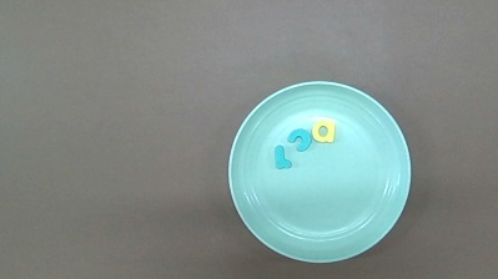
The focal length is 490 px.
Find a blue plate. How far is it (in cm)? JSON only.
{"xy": [320, 157], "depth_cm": 54.4}
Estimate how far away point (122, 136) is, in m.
0.557
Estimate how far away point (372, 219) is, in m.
0.533
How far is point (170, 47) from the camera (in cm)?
55.6
